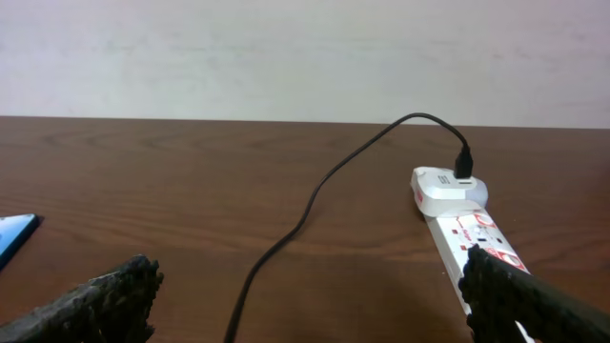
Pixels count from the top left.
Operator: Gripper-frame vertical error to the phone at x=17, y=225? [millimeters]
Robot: down: 135
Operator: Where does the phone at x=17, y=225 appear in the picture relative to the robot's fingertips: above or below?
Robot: above
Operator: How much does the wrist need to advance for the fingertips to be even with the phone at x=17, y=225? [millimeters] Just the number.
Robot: 222
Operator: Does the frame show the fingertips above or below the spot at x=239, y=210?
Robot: below
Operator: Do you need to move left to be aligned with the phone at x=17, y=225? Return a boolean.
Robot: true
